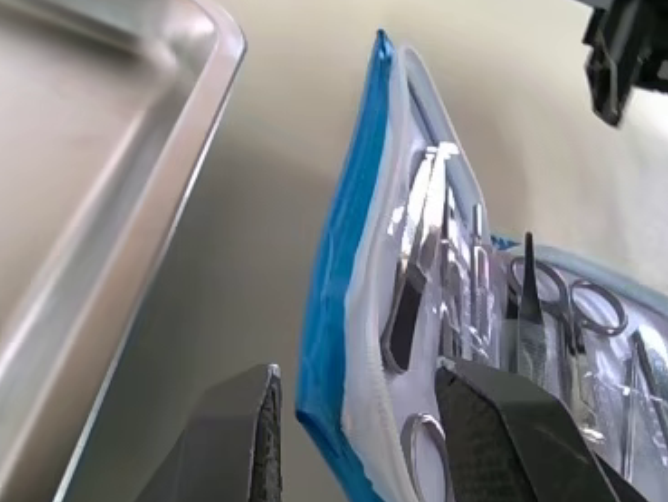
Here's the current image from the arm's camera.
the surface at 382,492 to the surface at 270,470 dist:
4 centimeters
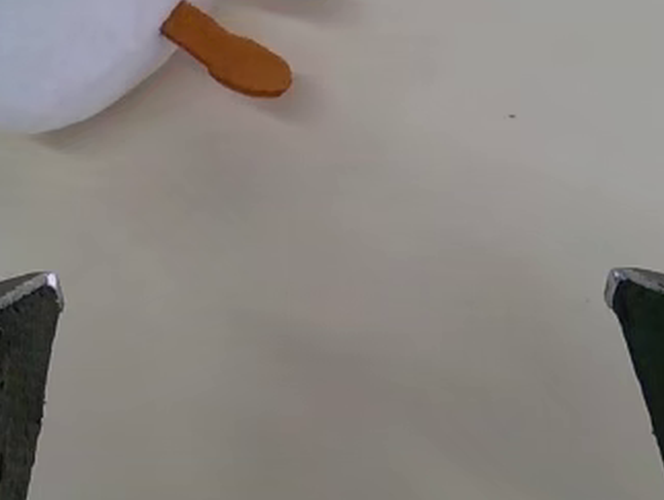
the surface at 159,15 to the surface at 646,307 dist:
14 centimeters
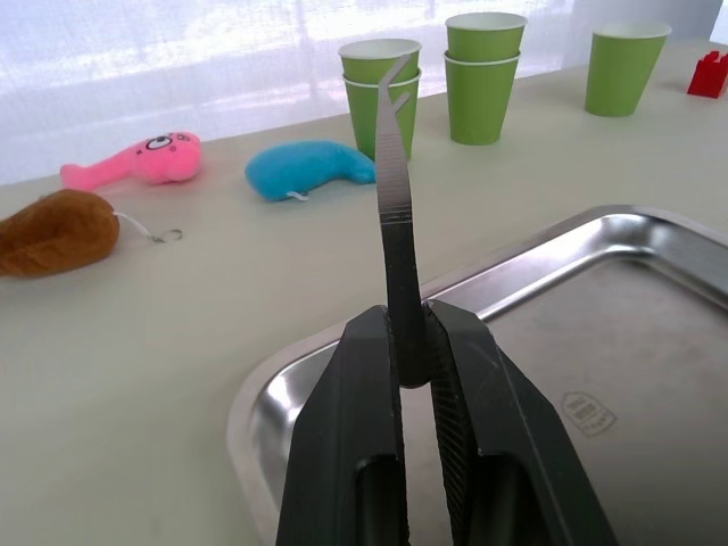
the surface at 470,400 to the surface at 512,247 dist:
24 centimeters
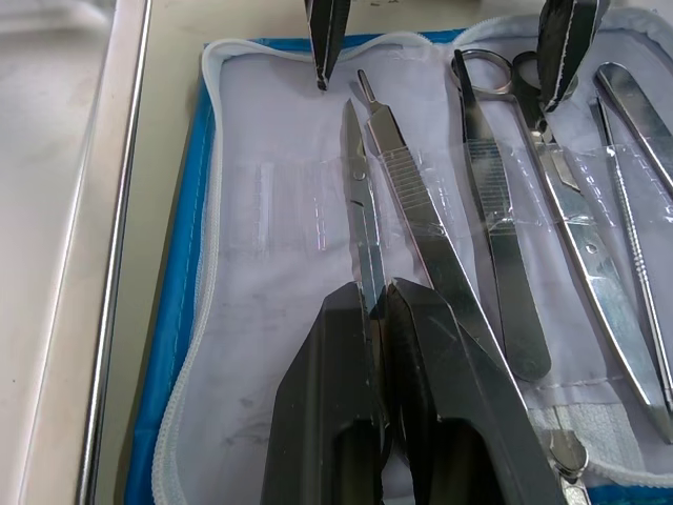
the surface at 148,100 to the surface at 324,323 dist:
12 centimeters
